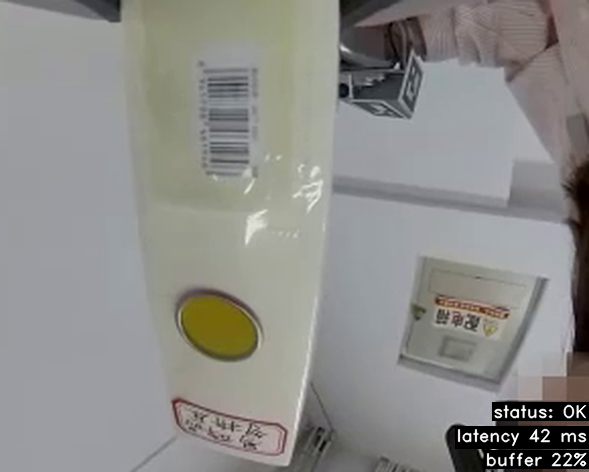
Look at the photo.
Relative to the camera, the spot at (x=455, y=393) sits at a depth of one hundred twenty-two centimetres.
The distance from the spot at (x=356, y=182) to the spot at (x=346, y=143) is fifteen centimetres.
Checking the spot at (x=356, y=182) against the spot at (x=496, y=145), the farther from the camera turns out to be the spot at (x=356, y=182).
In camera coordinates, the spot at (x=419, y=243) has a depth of one hundred twelve centimetres.
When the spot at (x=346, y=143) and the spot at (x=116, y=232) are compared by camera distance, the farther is the spot at (x=346, y=143).
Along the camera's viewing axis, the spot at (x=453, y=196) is one hundred three centimetres out.
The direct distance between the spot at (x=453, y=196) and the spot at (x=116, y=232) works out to one hundred four centimetres.
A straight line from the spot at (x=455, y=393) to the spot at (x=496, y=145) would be ninety-eight centimetres long.
